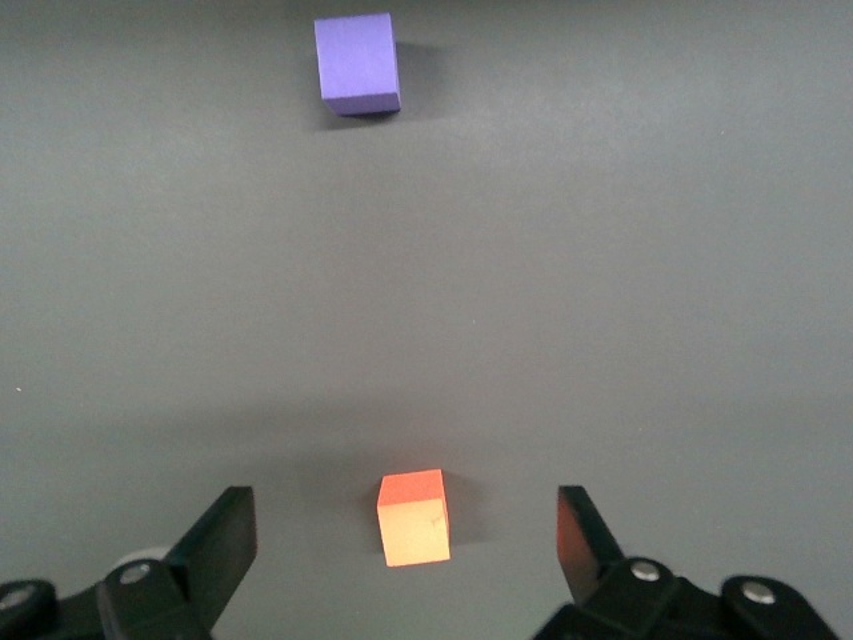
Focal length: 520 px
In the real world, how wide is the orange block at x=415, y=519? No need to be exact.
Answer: It measures about 6 cm.
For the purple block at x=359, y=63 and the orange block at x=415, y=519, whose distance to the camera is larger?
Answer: The orange block is further away.
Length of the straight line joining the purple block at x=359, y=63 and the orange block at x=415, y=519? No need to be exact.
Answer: Roughly 40 cm.
